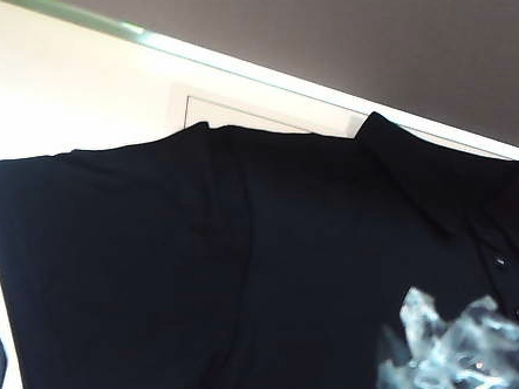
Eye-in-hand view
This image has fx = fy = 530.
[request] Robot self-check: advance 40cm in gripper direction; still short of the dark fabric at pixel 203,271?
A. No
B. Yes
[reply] A
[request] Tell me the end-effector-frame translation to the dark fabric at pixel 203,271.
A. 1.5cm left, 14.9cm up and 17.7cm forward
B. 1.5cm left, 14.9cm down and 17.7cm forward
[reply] B
